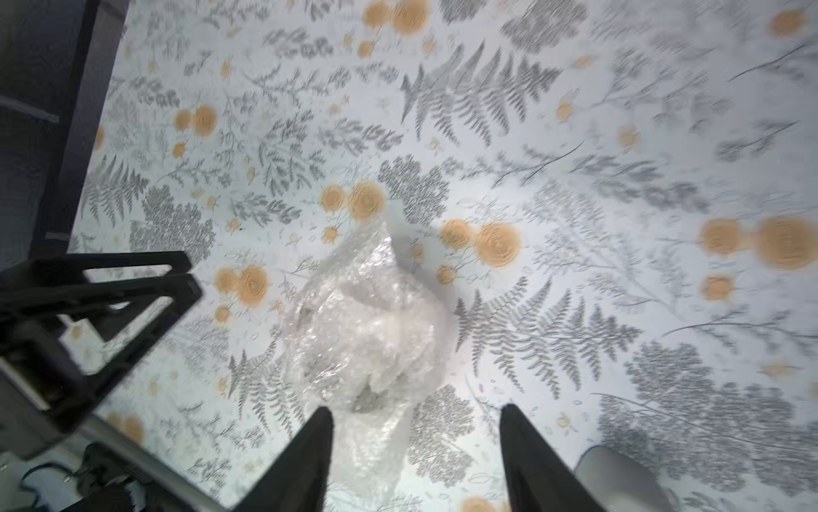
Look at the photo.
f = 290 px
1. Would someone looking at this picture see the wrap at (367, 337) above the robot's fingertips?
Yes.
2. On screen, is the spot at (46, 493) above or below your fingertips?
Below.
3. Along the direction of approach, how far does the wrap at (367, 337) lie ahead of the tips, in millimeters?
122 mm.
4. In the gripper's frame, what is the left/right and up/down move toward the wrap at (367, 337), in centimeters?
4.0 cm to the left; 7.3 cm down.
